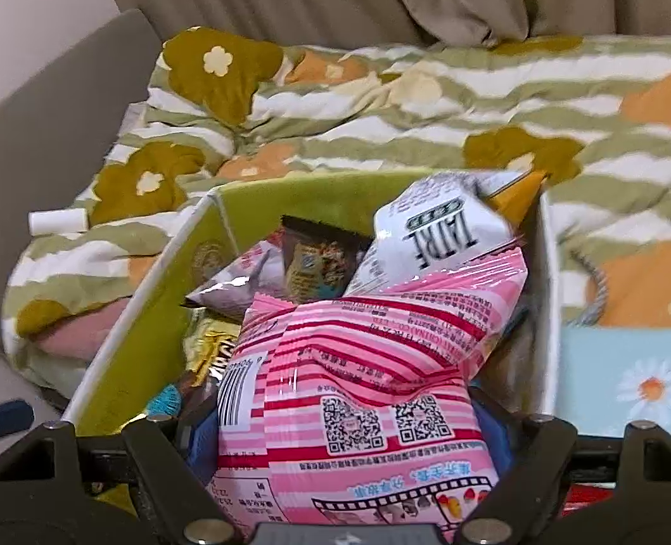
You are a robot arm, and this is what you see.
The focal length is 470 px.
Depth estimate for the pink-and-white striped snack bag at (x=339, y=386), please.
~11.1 centimeters.
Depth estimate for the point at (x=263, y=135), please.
~105.2 centimeters.
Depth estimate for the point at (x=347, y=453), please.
~10.2 centimeters.
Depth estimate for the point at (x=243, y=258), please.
~31.4 centimeters.
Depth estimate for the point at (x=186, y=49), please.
~102.4 centimeters.
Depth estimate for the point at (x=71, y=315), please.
~75.3 centimeters.
